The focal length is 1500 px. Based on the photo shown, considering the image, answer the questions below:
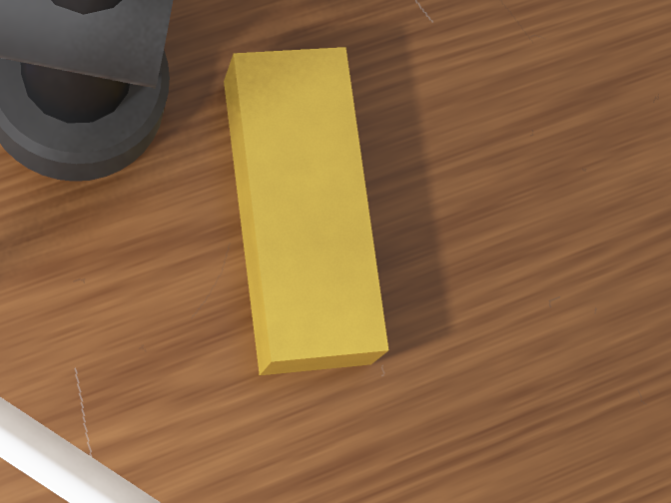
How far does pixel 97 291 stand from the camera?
692mm

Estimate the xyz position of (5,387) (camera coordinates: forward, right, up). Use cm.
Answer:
(67.3, -14.9, -6.2)

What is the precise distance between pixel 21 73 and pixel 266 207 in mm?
126

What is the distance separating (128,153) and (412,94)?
0.15 metres

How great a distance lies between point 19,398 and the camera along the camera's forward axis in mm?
673

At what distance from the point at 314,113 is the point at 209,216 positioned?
71 mm

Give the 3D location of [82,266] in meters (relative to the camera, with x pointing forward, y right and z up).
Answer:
(0.694, -0.118, -0.007)

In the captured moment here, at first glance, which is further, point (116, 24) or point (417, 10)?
point (417, 10)

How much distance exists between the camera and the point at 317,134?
0.69m

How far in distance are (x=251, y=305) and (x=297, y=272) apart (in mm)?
40

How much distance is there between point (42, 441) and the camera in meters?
0.25

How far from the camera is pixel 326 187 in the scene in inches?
27.08

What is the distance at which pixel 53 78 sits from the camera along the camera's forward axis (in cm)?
62.6

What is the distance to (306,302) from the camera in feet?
2.21

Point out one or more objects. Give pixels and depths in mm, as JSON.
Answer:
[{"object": "block", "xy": [304, 211], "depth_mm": 683}]

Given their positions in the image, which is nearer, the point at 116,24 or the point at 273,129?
the point at 116,24

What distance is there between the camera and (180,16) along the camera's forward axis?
734 millimetres

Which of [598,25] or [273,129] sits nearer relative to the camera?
[273,129]
